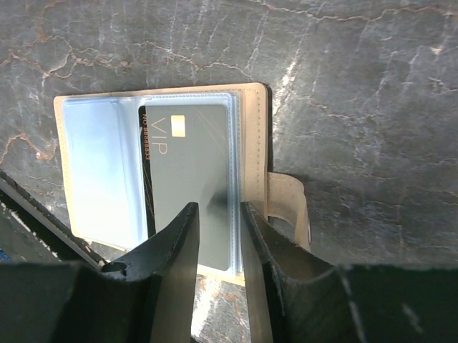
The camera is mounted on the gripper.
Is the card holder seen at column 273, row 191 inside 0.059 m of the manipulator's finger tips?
yep
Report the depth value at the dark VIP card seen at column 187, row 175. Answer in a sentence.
Looking through the camera, the dark VIP card seen at column 187, row 175 is about 0.168 m away.
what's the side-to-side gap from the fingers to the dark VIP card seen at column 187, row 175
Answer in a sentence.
Measured left/right from the fingertips, the dark VIP card seen at column 187, row 175 sits 0.018 m to the left.
